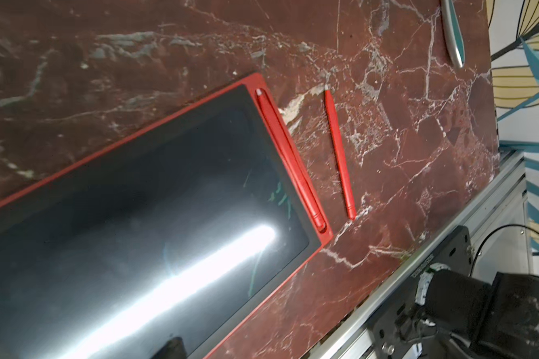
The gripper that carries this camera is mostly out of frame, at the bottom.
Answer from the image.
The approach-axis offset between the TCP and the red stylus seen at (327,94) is 18.1 centimeters.
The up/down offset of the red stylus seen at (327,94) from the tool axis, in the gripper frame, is 5.4 centimeters up.
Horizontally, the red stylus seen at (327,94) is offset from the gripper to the right.
